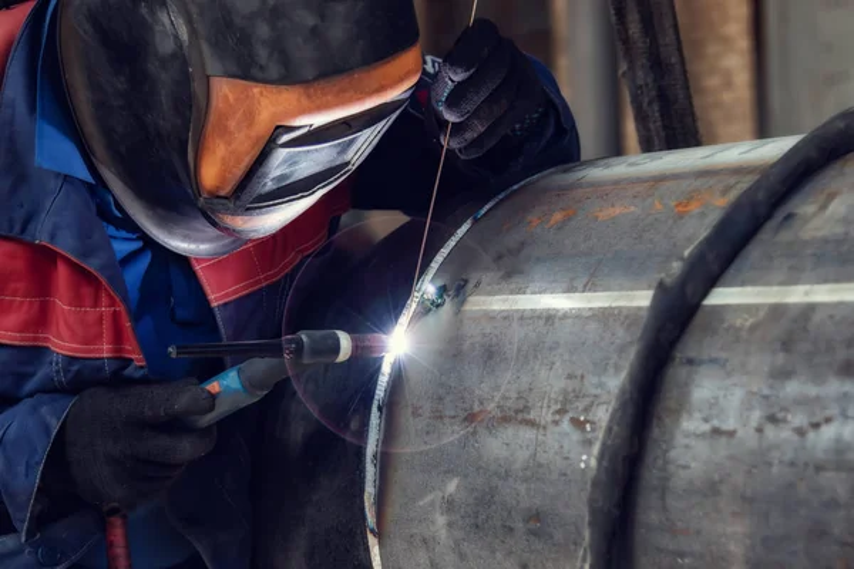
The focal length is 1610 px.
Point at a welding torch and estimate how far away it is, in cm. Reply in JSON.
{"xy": [272, 364], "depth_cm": 137.9}
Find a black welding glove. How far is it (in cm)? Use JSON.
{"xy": [133, 440], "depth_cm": 143.7}
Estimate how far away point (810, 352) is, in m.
1.132
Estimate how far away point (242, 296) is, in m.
1.574
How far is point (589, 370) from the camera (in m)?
1.230
